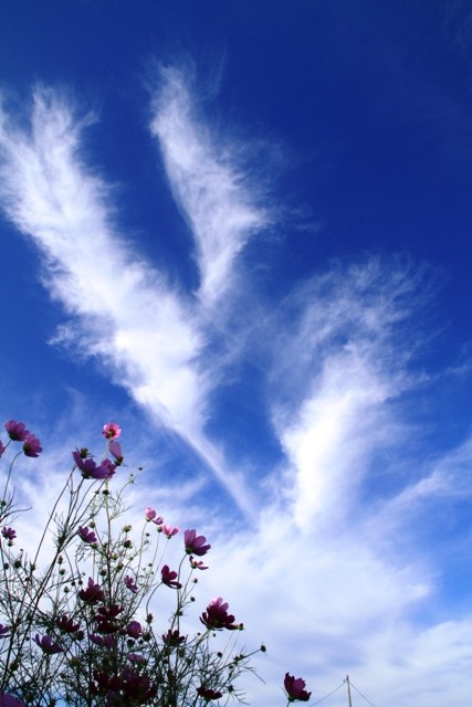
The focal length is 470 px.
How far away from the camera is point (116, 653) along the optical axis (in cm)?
213

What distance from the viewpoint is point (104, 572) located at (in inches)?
103

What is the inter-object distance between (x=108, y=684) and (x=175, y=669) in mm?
485

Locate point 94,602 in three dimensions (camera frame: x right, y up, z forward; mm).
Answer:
(-657, -1157, 2197)

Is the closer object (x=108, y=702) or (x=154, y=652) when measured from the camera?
(x=108, y=702)

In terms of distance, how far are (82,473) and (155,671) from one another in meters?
0.93

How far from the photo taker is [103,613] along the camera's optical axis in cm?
205

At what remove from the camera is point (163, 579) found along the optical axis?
7.72ft

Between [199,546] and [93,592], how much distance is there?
561 millimetres

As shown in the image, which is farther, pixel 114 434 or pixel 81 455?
pixel 114 434

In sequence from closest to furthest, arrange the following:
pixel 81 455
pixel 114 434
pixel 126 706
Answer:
pixel 126 706 < pixel 81 455 < pixel 114 434

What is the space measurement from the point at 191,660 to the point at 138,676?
51 centimetres

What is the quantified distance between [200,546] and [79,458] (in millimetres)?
799

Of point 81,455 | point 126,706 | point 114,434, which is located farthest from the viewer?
point 114,434

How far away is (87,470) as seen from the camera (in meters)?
2.20

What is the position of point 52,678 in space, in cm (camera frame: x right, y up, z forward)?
(-83, -148, 215)

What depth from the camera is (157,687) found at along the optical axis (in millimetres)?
1960

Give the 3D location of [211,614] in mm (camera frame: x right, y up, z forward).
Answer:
(-108, -1164, 2107)

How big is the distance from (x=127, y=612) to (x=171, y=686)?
0.50 metres

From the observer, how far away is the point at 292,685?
215 cm

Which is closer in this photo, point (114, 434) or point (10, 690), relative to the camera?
point (10, 690)

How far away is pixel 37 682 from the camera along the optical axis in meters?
2.02

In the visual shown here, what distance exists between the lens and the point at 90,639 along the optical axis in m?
2.17
